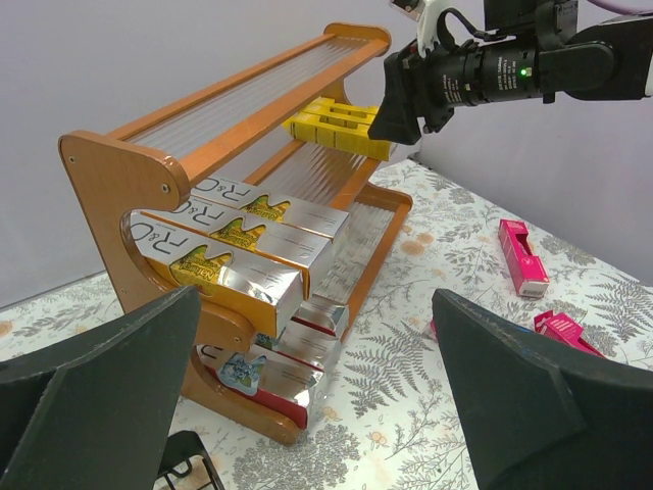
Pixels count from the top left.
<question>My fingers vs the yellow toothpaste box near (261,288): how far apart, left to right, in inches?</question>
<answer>left: 1.7 inches</answer>
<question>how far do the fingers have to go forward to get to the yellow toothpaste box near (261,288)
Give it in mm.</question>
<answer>96 millimetres</answer>
